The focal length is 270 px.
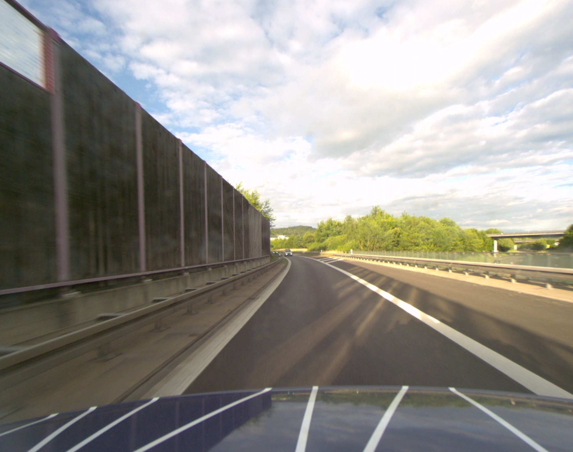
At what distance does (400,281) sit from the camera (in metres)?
11.0

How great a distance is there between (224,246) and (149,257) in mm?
5811

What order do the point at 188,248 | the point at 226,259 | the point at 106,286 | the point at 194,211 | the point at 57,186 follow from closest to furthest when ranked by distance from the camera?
1. the point at 57,186
2. the point at 106,286
3. the point at 188,248
4. the point at 194,211
5. the point at 226,259

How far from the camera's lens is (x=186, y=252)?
8.85 meters

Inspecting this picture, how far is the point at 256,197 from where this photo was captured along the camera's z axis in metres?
42.3

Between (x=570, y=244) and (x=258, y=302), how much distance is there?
9652 cm

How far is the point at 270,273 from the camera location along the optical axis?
1882 cm

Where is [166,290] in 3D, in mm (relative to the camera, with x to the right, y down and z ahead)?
(-3126, 1752, 7330)

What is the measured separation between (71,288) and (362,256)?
27.1m

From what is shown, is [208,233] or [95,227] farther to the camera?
[208,233]

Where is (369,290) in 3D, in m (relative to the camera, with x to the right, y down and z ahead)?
(3.09, 2.38, 9.25)

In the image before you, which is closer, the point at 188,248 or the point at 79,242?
the point at 79,242

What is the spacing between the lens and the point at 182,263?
859 centimetres

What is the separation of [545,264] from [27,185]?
1272 cm

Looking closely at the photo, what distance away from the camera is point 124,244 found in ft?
20.1

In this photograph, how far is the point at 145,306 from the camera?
21.0 ft

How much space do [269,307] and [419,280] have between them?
709cm

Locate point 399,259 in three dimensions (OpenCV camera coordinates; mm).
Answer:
(8200, 2402, 18228)

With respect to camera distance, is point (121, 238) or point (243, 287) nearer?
point (121, 238)

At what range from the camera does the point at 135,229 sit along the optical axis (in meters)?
6.50

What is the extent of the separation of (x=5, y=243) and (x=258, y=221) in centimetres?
1868

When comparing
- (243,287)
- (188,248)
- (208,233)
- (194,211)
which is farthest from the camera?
(243,287)

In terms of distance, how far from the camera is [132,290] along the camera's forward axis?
6263 mm
